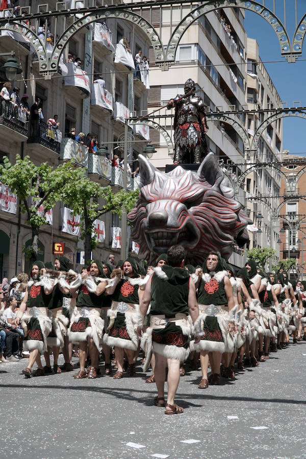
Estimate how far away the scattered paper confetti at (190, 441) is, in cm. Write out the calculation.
Opposite edges: (181, 442), (200, 440)
Physical size ≈ 15.3 cm
Size in the image = sqrt((200 - 181)^2 + (442 - 440)^2) = 19 px
Focal length ≈ 680 px
Distance from the camera = focal length * physical size / size in the image = 680 * 15.3 / 19 = 547.6 cm
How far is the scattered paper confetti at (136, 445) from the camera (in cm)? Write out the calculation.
Opposite edges: (126, 443), (144, 447)
Physical size ≈ 14.8 cm
Size in the image = sqrt((144 - 126)^2 + (447 - 443)^2) = 18 px
Distance from the camera = focal length * physical size / size in the image = 680 * 14.8 / 18 = 559.1 cm
